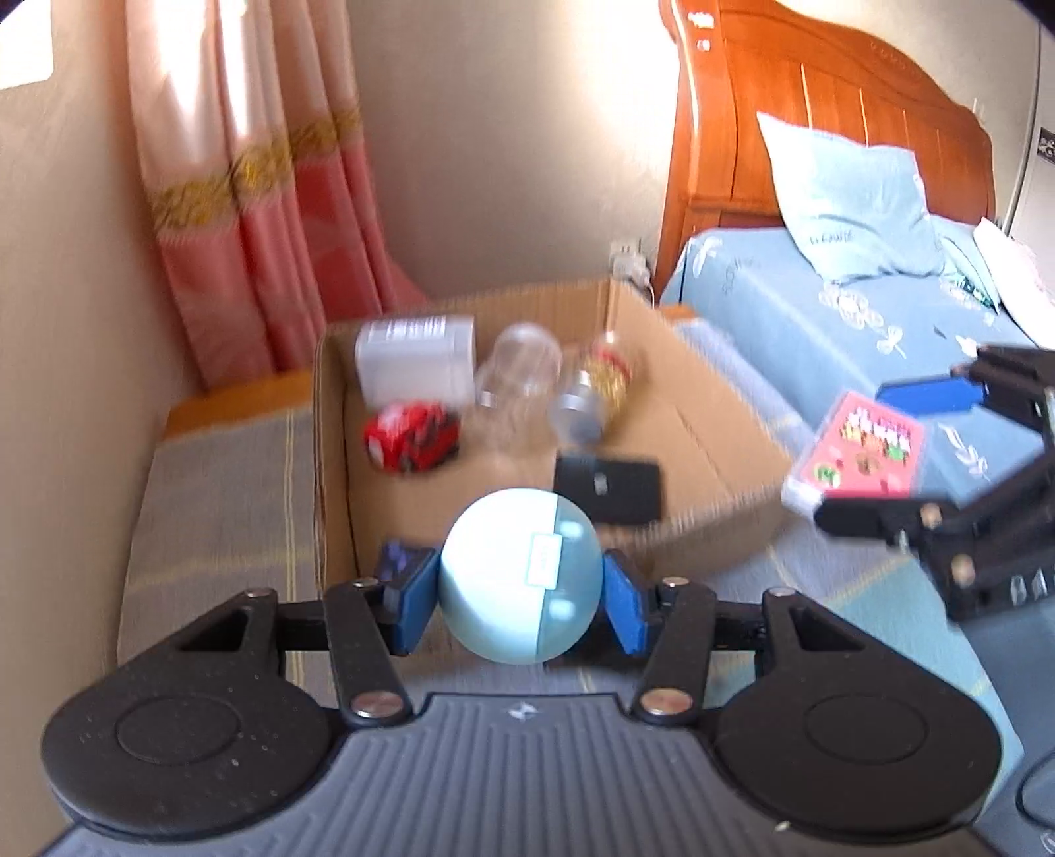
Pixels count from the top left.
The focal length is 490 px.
The camera defines the axes x right, y up, z backward. What's the position of the red toy car relative to it in m?
=> (-0.068, 0.004, -0.304)
